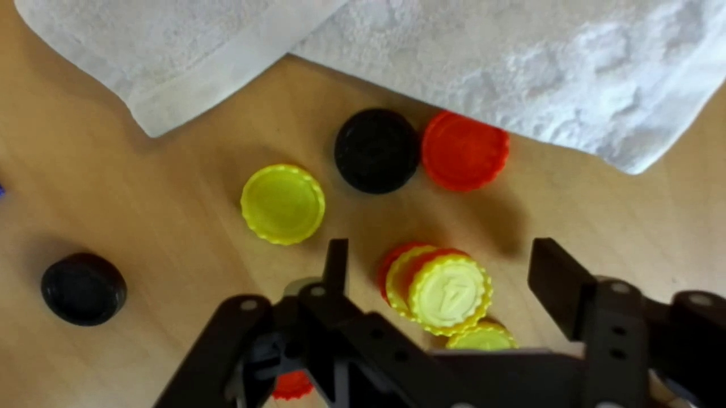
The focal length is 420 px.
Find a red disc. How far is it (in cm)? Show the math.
Position in the image: (465, 148)
Opposite edges: (422, 141), (502, 168)
Apparent size = sqrt((502 - 422)^2 + (168 - 141)^2) = 84 px
True size: about 3.1 cm
Depth = focal length * true size / apparent size = 420 * 3.1 / 84 = 15.5 cm
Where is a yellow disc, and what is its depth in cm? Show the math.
Position in the image: (283, 199)
Opposite edges: (253, 174), (312, 233)
Apparent size = sqrt((312 - 253)^2 + (233 - 174)^2) = 83 px
True size: about 3.2 cm
Depth = focal length * true size / apparent size = 420 * 3.2 / 83 = 16.2 cm
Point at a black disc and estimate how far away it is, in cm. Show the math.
Position in the image: (376, 142)
Opposite edges: (334, 151), (419, 151)
Apparent size = 419 - 334 = 85 px
True size: about 3.0 cm
Depth = focal length * true size / apparent size = 420 * 3.0 / 85 = 14.8 cm
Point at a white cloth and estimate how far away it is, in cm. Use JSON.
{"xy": [591, 74], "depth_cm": 12.4}
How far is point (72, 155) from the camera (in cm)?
16.0
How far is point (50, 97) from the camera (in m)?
0.153
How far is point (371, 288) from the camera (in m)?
0.175
